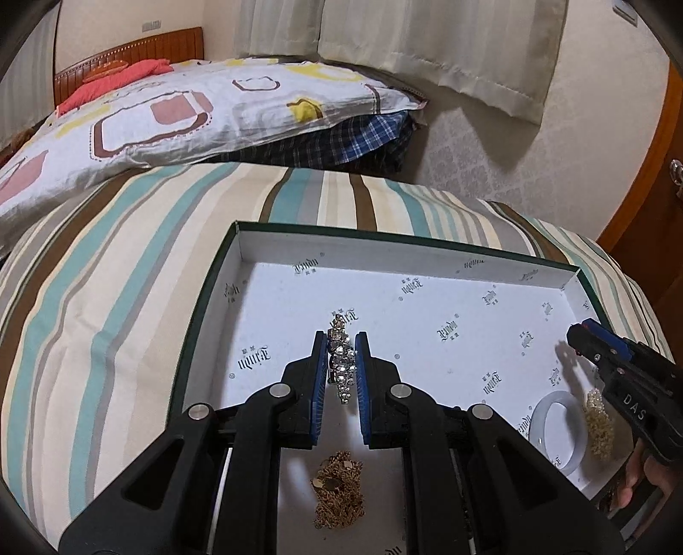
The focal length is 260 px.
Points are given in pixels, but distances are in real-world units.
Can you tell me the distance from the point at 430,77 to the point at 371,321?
80.9 cm

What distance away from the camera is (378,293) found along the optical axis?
0.180 m

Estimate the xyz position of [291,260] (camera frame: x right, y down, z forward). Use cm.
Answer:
(-3.5, -1.1, 18.2)

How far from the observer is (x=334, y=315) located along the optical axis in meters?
0.163

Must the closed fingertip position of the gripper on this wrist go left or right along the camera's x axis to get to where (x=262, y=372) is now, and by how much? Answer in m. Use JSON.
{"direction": "left", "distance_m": 0.043}

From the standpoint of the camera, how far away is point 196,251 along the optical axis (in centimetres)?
18.1

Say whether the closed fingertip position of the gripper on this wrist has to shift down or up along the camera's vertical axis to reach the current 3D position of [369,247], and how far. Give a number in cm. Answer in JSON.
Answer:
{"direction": "up", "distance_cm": 5.4}

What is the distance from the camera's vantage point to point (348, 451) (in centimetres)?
11.0

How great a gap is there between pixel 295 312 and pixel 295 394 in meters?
0.087

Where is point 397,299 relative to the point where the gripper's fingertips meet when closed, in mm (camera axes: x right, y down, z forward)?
(39, -18, 48)

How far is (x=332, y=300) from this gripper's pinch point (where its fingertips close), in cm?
4.5

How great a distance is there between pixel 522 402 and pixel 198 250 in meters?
0.263

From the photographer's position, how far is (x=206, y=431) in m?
0.057

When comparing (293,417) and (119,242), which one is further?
(119,242)

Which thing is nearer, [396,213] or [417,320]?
[417,320]

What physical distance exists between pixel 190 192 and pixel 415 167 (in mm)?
861

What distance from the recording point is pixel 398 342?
0.157m

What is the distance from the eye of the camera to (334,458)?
104 millimetres

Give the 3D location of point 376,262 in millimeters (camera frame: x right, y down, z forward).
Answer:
(24, -9, 186)

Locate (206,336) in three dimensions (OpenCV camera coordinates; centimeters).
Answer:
(-6.9, 3.1, 12.0)

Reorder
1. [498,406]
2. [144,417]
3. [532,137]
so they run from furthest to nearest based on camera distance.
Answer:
1. [532,137]
2. [498,406]
3. [144,417]

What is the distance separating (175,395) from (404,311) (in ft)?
0.474

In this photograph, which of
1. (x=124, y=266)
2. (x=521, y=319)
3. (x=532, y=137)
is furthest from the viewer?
(x=532, y=137)

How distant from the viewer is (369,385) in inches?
3.31

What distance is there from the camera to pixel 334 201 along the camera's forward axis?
0.239 metres

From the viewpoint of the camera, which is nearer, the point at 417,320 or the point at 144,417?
the point at 144,417

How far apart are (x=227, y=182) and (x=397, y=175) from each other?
84.9 cm
